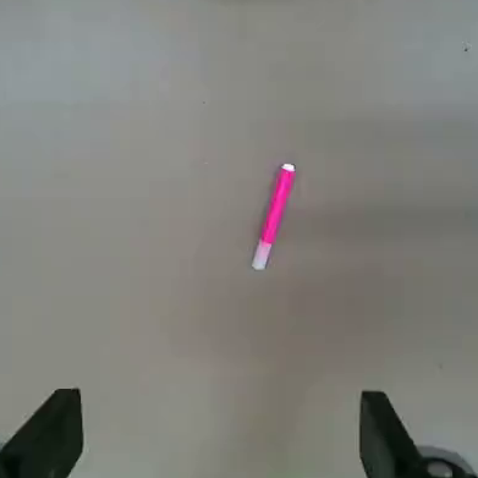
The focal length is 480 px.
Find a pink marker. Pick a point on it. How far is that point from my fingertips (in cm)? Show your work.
Where the fingertips would meet: pixel (224, 397), depth ≈ 15.6 cm
Pink marker: pixel (286, 175), depth ≈ 55.1 cm
Forward = object depth − fingertip depth = 55.1 − 15.6 = 39.5 cm
Right of the fingertips ≈ 5.2 cm
Down from the fingertips ≈ -13.0 cm
Distance = √(forward² + right² + down²) = √(39.5² + 5.2² + (-13.0)²) = 41.9 cm
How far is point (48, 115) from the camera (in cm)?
52.8
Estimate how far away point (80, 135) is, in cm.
53.6
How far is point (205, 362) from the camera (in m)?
0.629
